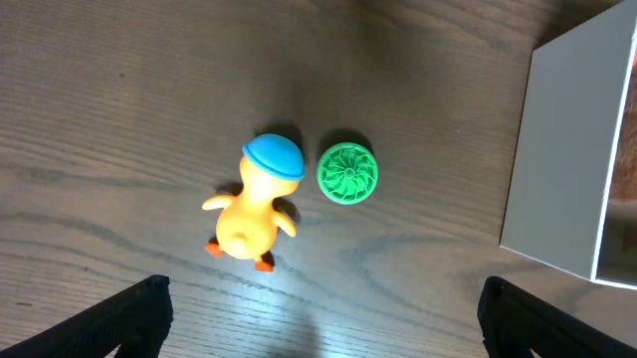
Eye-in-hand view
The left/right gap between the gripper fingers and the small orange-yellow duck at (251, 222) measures five centimetres to the left.
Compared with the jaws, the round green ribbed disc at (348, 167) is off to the right.
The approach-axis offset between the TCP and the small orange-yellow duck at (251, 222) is fourteen centimetres.
